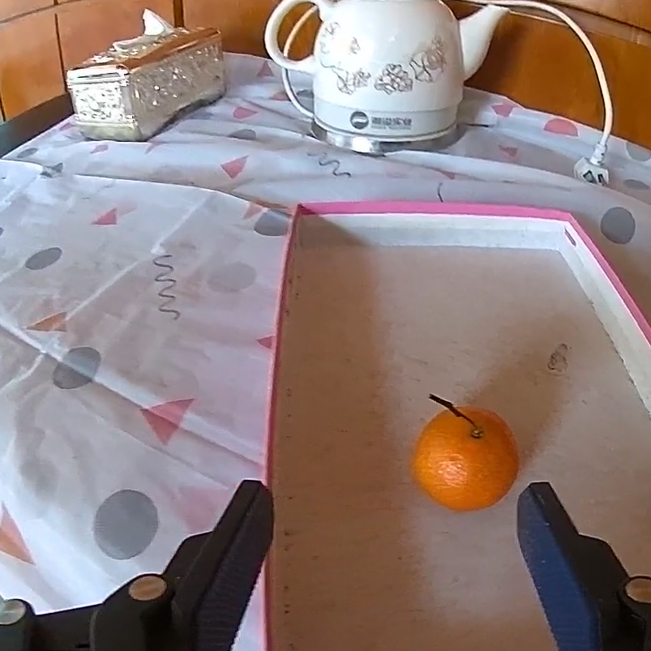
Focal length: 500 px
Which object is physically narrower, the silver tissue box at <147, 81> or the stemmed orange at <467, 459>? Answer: stemmed orange
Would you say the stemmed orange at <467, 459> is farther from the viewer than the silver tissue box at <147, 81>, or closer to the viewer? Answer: closer
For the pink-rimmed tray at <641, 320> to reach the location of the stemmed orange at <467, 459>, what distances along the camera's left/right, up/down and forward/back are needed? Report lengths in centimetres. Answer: left by 10.9, then down by 5.6, then back by 7.3
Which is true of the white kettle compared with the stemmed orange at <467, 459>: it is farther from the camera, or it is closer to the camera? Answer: farther
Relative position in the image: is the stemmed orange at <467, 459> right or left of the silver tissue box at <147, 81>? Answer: right
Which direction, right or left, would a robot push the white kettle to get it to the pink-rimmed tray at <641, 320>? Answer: right
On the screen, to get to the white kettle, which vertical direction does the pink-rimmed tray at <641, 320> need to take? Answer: up
